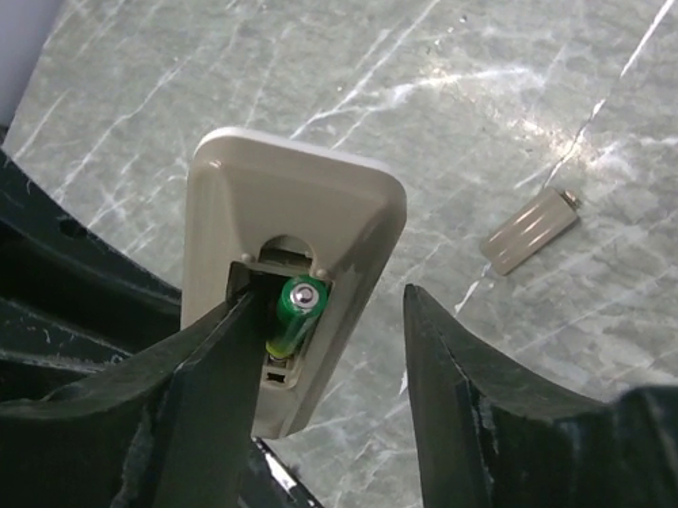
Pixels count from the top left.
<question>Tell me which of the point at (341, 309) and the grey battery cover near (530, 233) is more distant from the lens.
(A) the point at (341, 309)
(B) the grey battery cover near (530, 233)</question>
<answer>(B) the grey battery cover near (530, 233)</answer>
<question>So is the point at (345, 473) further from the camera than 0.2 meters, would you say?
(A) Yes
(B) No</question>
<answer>(A) Yes</answer>
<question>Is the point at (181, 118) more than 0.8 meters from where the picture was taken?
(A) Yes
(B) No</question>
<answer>(B) No</answer>
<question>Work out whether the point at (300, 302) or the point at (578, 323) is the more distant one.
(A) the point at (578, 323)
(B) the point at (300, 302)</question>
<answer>(A) the point at (578, 323)</answer>
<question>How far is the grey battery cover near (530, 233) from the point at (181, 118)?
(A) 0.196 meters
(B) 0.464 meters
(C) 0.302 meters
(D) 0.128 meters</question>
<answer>(C) 0.302 meters</answer>
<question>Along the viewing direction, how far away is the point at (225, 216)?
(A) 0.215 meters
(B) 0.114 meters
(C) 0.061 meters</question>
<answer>(B) 0.114 meters</answer>
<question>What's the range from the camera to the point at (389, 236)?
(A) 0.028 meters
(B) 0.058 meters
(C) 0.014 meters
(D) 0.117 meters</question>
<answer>(D) 0.117 meters</answer>
